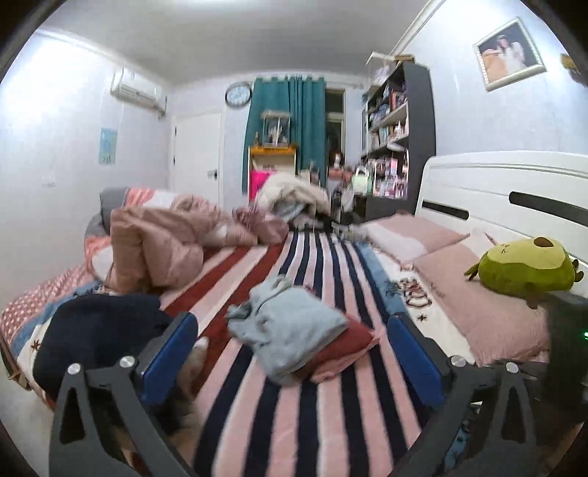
Query: Work out which of point (289, 155) and point (348, 296) is closer to the camera.
Result: point (348, 296)
Query: Say the depth of point (139, 121). Measure in feet.
Result: 6.9 feet
Query: Quick sanity check: point (401, 136) more than 3.7 feet out from the camera? Yes or no?
Result: yes
Query: Work out how far point (348, 296) is from point (329, 132). Measure in feet.
Result: 9.4 feet
Query: Give the depth of point (258, 148) relative to the camera. Measure in feet.
Result: 8.9 feet
Query: Say whether point (262, 432) sits closer to the lens than point (329, 132) does. Yes or no?
Result: yes
Query: Point (139, 121) from point (258, 148), distance (feet)?
Result: 5.7 feet
Query: How far apart, point to point, are point (401, 136) and point (289, 155) (feet)?
Result: 5.3 feet
